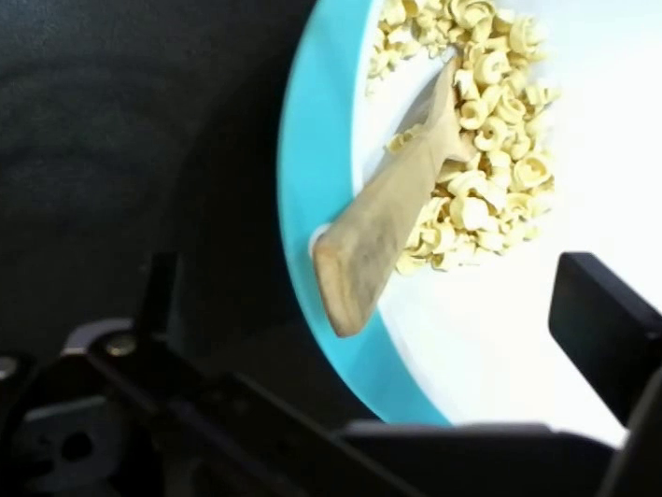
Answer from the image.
How far from the camera would you say the wooden spoon at [380, 225] is?
1) 112 millimetres 2) 198 millimetres
Answer: 2)
For this image, determine the depth of the spot at [223, 371].
1) 748 millimetres 2) 377 millimetres 3) 1054 millimetres 4) 531 millimetres
Answer: 2)
Is the gap between the camera and the spot at [255, 243] smaller than 800 millimetres?
1) Yes 2) No
Answer: 1)
Figure out the depth difference between the spot at [215, 120] and the closer spot at [576, 453]
1) 116 millimetres 2) 251 millimetres 3) 171 millimetres 4) 370 millimetres
Answer: 2)
How far away does the spot at [30, 488] sit from the point where this was shot?
1) 71 millimetres 2) 107 millimetres
Answer: 2)
Estimate how far from the lens the spot at [366, 386] is.
1) 237 millimetres 2) 520 millimetres 3) 1141 millimetres 4) 108 millimetres
Answer: 1)
If you stretched a string from the spot at [30, 488] straight to the wooden spoon at [380, 225], how long would it be?
1) 222 millimetres 2) 119 millimetres
Answer: 2)
